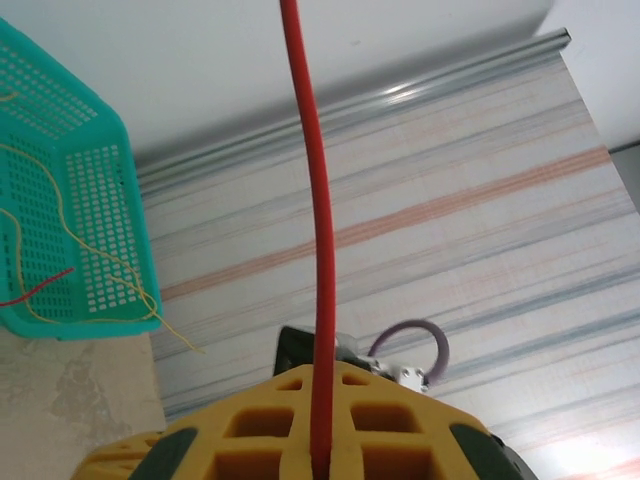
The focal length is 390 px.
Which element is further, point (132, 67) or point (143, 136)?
point (143, 136)

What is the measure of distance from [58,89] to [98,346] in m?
0.362

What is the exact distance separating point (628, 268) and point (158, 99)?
0.911 meters

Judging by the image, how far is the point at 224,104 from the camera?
0.771 meters

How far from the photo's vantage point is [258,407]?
72 mm

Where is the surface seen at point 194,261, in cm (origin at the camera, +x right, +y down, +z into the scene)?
(-24.9, 4.9, 79.9)

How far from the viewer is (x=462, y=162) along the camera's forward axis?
0.778m

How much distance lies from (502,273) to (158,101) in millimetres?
713

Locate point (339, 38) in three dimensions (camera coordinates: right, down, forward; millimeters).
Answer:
(42, -357, 696)

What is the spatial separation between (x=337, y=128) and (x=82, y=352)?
60.7cm

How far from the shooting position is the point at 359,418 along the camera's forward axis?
0.236ft

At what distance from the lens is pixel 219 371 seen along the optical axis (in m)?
0.749

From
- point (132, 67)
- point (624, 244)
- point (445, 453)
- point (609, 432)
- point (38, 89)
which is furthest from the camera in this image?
point (624, 244)

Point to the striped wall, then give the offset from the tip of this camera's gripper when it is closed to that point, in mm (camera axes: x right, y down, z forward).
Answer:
(451, 250), offset (260, -9, 655)

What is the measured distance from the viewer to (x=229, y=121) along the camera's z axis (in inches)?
32.93

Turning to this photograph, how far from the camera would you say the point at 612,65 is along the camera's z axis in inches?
40.42

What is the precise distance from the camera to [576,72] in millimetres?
1013

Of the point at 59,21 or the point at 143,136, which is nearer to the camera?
the point at 59,21
